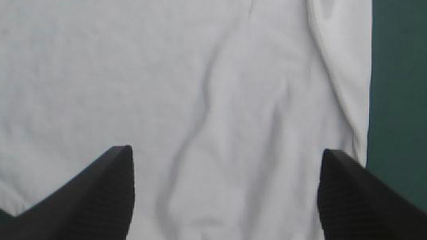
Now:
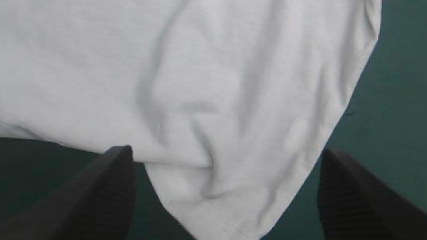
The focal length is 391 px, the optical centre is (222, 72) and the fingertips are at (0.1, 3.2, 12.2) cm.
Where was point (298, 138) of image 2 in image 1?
out of view
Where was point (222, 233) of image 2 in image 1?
out of view
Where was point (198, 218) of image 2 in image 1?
out of view
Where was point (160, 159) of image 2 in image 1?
out of view
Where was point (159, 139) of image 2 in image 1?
out of view
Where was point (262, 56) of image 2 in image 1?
[263, 179]
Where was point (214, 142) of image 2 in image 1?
out of view
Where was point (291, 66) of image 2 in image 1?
[289, 188]
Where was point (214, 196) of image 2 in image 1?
out of view
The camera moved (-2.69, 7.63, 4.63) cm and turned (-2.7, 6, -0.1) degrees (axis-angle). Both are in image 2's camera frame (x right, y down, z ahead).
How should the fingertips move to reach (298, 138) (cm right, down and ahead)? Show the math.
Same point in image 1: out of view, so can't triangulate
Depth ≈ 25.4 cm
Right of the camera = (x - centre x) × depth / focal length = (298 - 222) × 25.4 / 391 = 4.9 cm
Down from the camera = (y - centre y) × depth / focal length = (138 - 72) × 25.4 / 391 = 4.3 cm
From the fingertips = (right, down, depth) - fingertips = (4.9, 4.3, 25.4) - (0.1, 3.2, 12.2) = (4.8, 1.1, 13.2) cm
Is that point where the fingertips would close? no
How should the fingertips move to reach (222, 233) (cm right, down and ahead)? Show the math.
Same point in image 1: out of view, so can't triangulate
Depth ≈ 23.8 cm
Right of the camera = (x - centre x) × depth / focal length = (222 - 222) × 23.8 / 391 = 0.0 cm
Down from the camera = (y - centre y) × depth / focal length = (233 - 72) × 23.8 / 391 = 9.8 cm
From the fingertips = (right, down, depth) - fingertips = (0.0, 9.8, 23.8) - (0.1, 3.2, 12.2) = (-0.1, 6.6, 11.6) cm
Is that point where the fingertips would close? no
